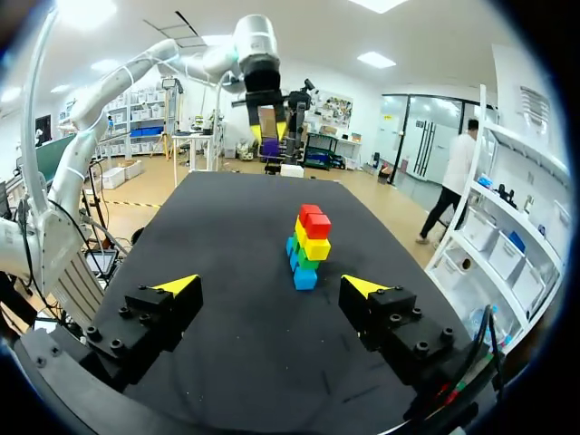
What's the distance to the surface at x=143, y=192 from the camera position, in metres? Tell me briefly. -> Close to 2.12 meters.
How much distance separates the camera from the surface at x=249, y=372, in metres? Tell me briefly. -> The camera is 0.17 meters from the surface at x=249, y=372.
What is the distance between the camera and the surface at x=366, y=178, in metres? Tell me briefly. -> I'd say 4.03 meters.
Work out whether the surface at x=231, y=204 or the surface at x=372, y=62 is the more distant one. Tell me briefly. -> The surface at x=372, y=62 is the farther one.
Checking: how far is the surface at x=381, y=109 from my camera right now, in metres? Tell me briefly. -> Maybe 3.96 meters.
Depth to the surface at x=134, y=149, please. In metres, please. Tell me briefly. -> Its depth is about 3.52 meters.
